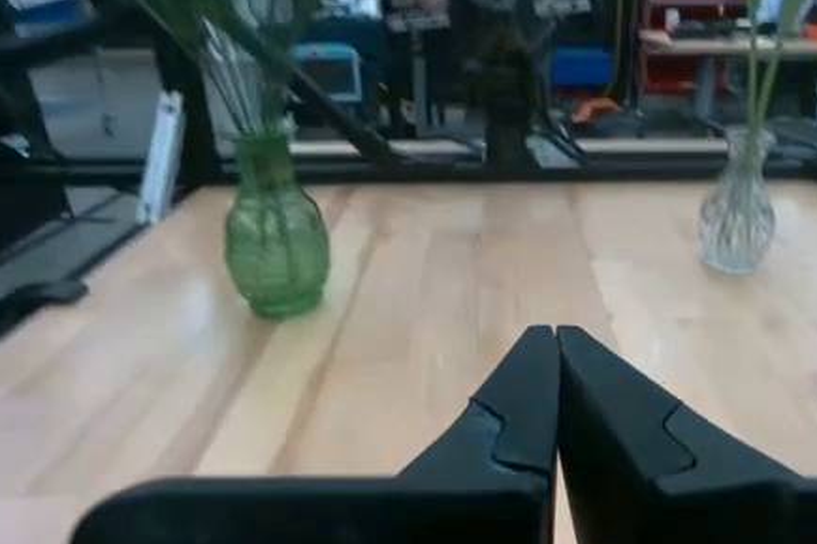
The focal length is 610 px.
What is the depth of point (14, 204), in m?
2.61
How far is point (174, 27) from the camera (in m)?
0.37
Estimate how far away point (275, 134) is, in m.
0.40
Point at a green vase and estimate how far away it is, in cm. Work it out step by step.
Pixel: (277, 238)
Edges: (277, 136), (277, 319)
Apparent span = 319 - 136 = 183 px
True span ~ 12.8 cm
Depth = focal length * true span / apparent span = 610 * 12.8 / 183 = 42.7 cm
